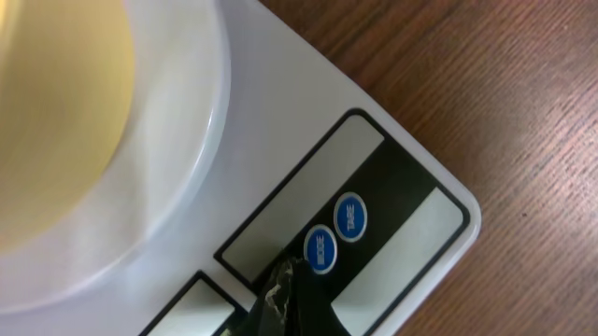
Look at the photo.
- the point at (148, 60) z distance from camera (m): 0.087
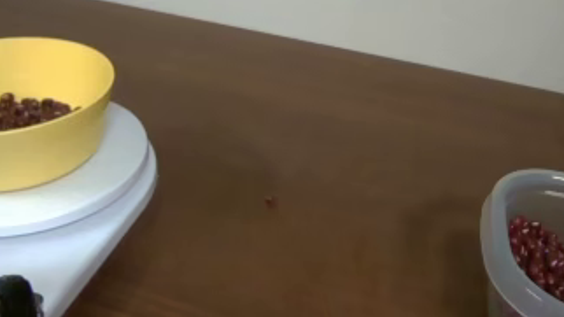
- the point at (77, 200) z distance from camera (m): 0.325
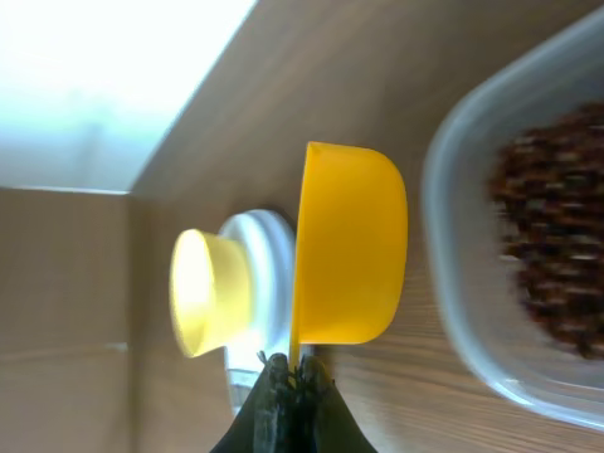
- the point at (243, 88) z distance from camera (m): 0.509
